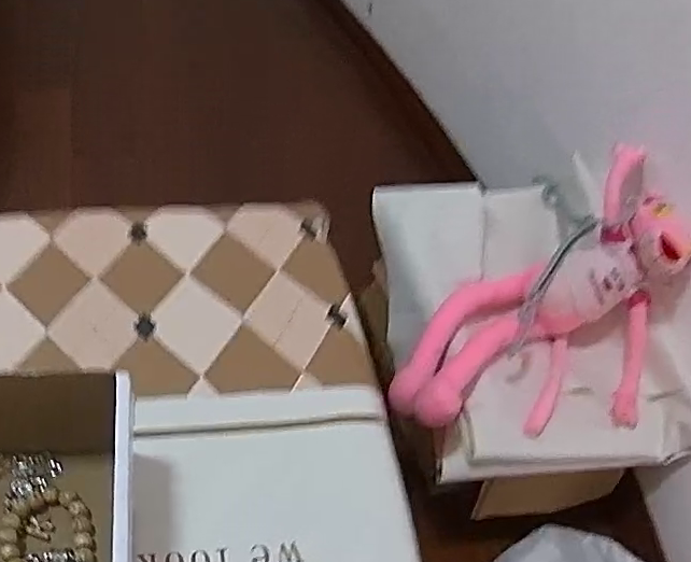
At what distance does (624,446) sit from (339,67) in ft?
4.035

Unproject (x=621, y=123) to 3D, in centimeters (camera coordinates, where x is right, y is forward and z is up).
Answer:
(39.4, 85.9, 23.0)

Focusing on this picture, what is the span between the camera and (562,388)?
2.557 feet

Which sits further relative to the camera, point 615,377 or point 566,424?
point 615,377

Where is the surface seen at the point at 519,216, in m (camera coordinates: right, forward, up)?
(0.253, 0.937, 0.098)

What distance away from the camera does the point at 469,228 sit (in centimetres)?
91.1

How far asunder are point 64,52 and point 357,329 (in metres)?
1.443

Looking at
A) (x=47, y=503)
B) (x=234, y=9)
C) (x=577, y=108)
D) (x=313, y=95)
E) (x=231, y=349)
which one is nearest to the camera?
(x=47, y=503)

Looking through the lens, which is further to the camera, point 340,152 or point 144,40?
point 144,40

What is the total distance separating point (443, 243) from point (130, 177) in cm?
63.1

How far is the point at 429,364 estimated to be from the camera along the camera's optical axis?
2.409 feet

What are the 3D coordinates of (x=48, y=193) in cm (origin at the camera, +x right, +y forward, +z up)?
(-53.1, 113.0, 17.7)

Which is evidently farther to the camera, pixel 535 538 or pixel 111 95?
pixel 111 95

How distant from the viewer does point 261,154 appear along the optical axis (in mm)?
1323

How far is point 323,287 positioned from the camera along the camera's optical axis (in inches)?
17.50

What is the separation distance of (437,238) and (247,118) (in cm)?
67.8

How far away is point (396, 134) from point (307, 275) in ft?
3.591

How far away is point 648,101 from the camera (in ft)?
2.624

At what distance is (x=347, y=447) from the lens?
14.27 inches

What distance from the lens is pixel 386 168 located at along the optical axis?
137.5 cm

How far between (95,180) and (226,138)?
29.4 centimetres

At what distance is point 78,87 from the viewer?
1.403 meters

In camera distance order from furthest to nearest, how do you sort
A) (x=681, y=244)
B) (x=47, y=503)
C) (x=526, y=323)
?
(x=526, y=323), (x=681, y=244), (x=47, y=503)
